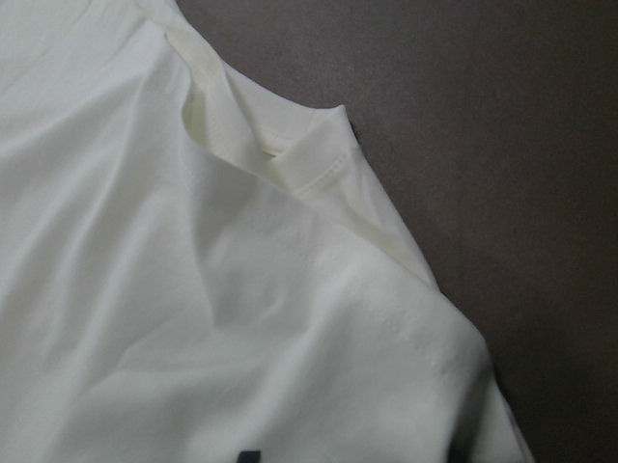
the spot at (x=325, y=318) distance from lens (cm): 17.4
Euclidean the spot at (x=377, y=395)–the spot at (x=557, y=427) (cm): 6.0
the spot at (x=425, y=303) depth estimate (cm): 16.0
